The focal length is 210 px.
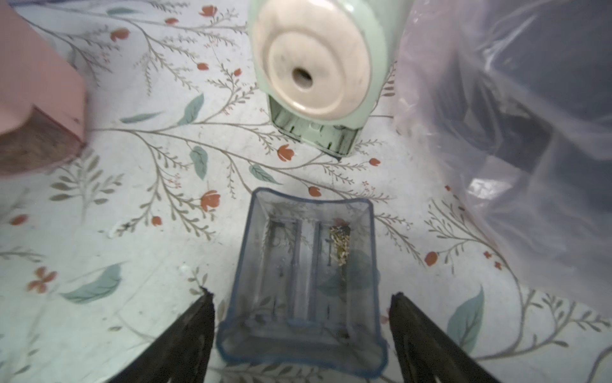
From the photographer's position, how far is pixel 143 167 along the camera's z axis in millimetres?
136

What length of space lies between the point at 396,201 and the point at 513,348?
0.086 meters

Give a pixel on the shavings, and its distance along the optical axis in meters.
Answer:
(341, 242), 0.122 meters

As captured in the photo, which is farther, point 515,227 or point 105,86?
point 105,86

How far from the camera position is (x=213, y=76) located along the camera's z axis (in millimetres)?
167

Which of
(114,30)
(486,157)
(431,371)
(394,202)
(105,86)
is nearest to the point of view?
(431,371)

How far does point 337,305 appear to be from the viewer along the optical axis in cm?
11.0

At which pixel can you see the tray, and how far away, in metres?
(303,278), 0.115 metres

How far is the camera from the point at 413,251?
123 millimetres

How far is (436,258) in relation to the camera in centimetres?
12.1

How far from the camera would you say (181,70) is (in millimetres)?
168

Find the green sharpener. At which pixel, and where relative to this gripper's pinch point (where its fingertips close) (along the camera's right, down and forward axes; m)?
(315, 66), offset (0.004, -0.091, -0.019)

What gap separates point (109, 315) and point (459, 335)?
0.574 ft

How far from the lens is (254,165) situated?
14.0 cm

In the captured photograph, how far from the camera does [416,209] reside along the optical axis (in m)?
0.132

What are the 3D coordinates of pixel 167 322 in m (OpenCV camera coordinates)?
(-0.067, 0.062, 0.106)

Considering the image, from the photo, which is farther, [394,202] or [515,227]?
[394,202]

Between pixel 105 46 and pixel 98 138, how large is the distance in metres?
0.087

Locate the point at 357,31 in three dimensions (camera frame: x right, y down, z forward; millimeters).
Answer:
(17, -44, 65)
